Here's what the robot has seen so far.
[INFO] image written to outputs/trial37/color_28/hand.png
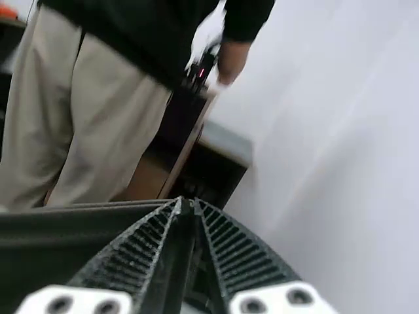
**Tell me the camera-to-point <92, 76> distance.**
approx. 1.9 feet

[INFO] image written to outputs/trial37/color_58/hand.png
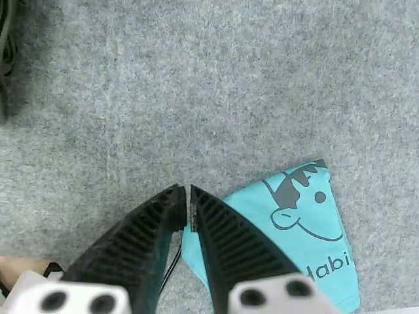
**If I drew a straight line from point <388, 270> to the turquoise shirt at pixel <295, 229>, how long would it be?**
approx. 0.4 feet

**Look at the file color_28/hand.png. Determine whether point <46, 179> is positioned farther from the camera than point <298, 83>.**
no

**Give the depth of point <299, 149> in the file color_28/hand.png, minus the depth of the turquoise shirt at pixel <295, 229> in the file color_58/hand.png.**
3.2 feet

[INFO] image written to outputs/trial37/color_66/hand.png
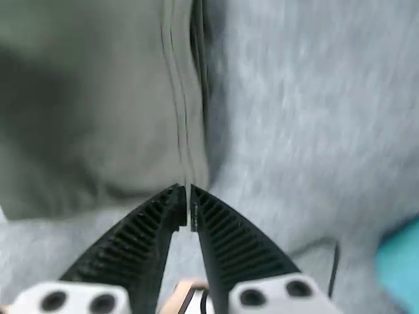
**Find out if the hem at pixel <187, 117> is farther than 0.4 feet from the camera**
yes

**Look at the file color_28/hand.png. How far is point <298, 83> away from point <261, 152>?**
approx. 1.1 feet

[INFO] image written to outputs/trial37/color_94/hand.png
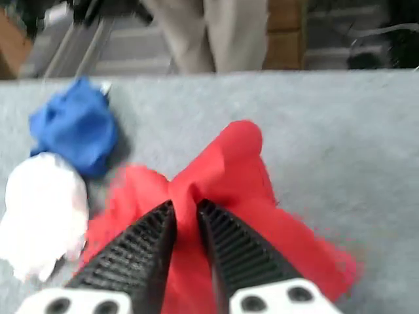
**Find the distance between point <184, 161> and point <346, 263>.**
approx. 0.7 feet

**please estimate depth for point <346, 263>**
approx. 0.9 feet

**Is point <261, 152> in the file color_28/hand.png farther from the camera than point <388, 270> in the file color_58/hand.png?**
yes

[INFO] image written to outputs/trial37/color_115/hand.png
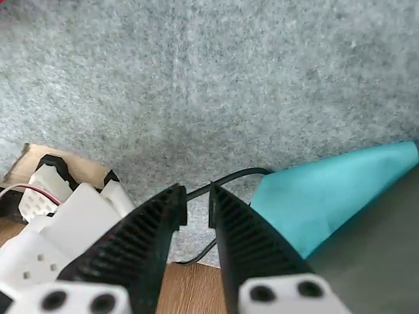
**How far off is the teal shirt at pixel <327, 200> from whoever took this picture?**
approx. 0.6 feet

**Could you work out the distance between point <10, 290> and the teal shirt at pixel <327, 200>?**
approx. 0.6 feet

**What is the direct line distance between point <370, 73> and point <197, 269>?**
approx. 0.7 feet

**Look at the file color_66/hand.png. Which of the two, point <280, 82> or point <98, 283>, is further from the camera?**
point <280, 82>

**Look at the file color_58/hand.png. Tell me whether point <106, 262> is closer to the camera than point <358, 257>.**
yes

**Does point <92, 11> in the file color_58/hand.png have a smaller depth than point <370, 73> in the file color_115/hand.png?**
no

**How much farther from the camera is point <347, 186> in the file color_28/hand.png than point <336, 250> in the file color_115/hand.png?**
2.4 feet

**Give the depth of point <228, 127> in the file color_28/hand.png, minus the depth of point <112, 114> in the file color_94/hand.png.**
2.9 feet

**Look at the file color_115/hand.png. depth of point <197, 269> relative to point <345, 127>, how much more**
approx. 0.3 feet

